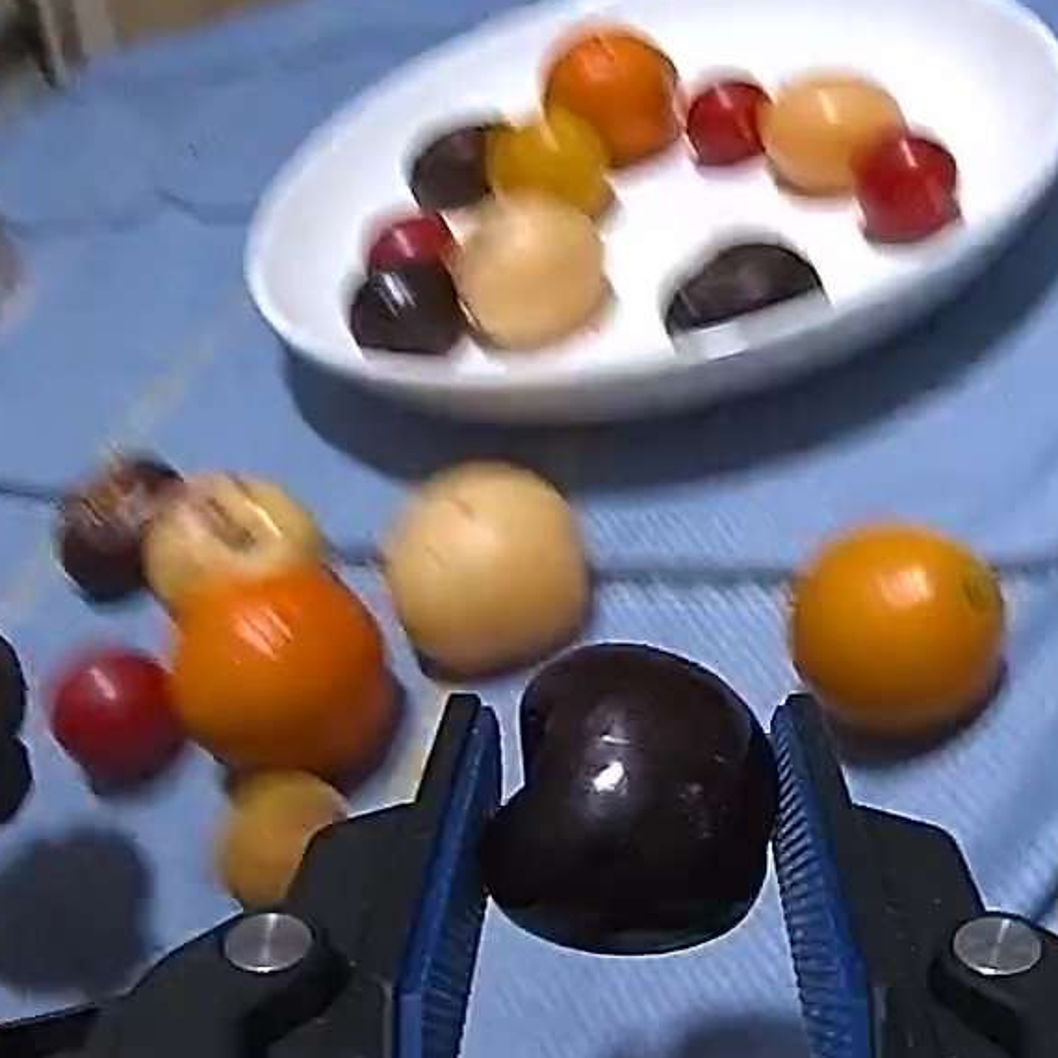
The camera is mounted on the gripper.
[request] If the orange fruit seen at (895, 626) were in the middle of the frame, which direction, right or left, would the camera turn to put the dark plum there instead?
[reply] Left
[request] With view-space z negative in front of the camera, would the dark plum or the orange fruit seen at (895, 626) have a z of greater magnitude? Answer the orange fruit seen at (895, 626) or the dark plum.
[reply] The orange fruit
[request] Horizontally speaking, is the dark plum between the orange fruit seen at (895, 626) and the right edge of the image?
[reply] No
